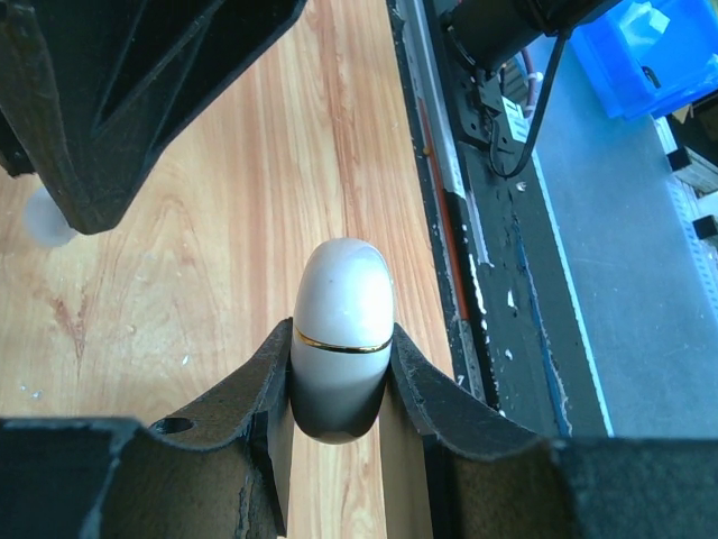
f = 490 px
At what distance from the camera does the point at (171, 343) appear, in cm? Looks like 19.4cm.
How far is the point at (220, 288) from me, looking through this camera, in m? It's about 0.216m away.
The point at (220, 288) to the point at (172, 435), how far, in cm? The distance is about 15.4cm.
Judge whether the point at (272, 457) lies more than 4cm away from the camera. yes
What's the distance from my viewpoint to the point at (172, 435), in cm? The depth is 6.7cm.
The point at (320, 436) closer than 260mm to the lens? yes
